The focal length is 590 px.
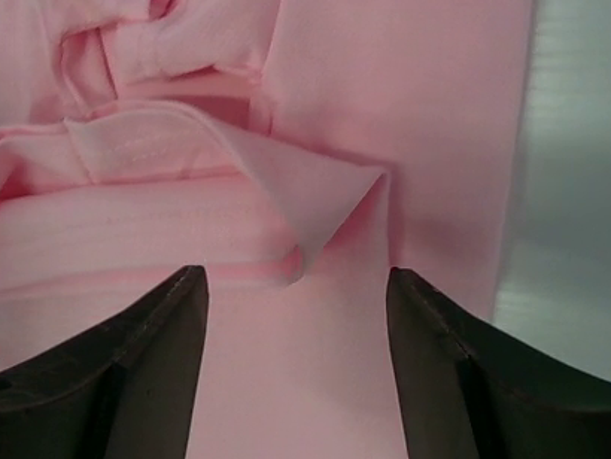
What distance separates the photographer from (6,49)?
22.7cm

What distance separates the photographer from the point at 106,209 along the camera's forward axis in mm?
216

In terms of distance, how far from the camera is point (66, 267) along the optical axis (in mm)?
231

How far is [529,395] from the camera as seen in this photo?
0.069 metres

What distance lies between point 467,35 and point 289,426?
0.487 ft

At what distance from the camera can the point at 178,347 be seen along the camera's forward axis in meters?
0.118

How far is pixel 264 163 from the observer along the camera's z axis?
0.170 meters

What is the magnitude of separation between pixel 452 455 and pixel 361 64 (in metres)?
0.118

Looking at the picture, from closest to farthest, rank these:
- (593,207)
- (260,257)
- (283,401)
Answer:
(593,207) < (260,257) < (283,401)

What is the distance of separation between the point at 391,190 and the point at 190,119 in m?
0.066

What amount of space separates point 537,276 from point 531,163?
0.110 ft

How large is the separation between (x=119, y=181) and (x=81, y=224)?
23 millimetres

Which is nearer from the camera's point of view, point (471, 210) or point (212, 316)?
point (471, 210)

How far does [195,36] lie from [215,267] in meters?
0.076

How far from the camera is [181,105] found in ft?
0.593

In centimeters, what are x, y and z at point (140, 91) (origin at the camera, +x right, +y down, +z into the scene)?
(-5.8, -4.9, 20.4)

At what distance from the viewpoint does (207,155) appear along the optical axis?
0.200 metres

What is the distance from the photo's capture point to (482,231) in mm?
172

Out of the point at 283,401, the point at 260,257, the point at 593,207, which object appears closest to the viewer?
the point at 593,207

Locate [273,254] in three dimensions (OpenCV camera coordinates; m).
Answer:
(-0.010, 0.007, 0.184)

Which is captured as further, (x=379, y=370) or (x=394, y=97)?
(x=379, y=370)

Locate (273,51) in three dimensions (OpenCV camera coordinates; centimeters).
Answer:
(-1.0, -5.5, 17.8)

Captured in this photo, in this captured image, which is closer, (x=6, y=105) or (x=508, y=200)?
(x=508, y=200)
